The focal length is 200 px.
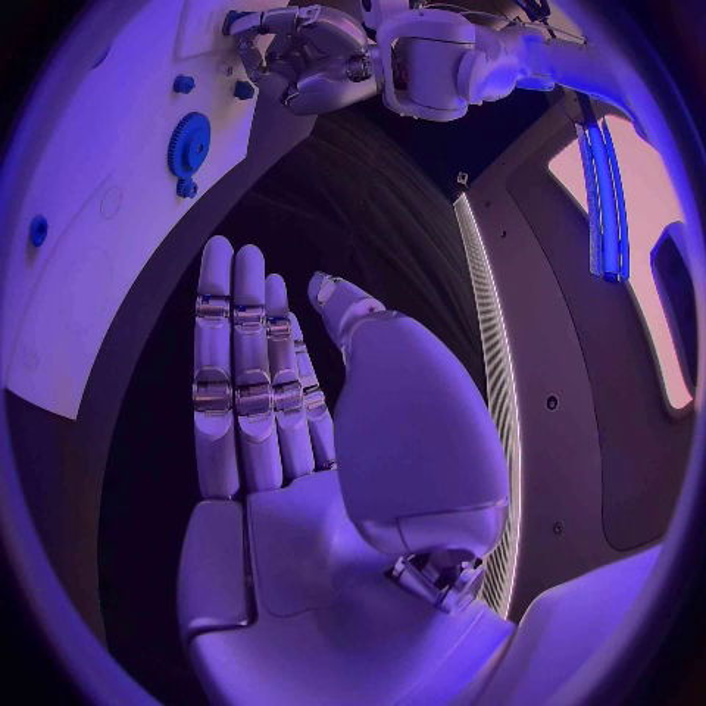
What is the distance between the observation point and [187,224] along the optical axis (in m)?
0.21

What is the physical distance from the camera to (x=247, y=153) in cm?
27.0

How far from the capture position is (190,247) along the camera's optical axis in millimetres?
249

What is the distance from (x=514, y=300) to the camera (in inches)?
52.06

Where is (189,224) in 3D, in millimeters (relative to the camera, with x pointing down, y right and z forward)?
(-152, -233, 213)

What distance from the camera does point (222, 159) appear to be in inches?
8.16

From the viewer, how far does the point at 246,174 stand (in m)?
0.31

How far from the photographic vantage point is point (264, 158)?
0.35 metres

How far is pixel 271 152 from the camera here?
0.37 m

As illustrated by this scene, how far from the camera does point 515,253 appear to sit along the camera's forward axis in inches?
55.04

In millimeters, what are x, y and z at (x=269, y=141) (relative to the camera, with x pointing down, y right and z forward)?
(-375, -172, 324)
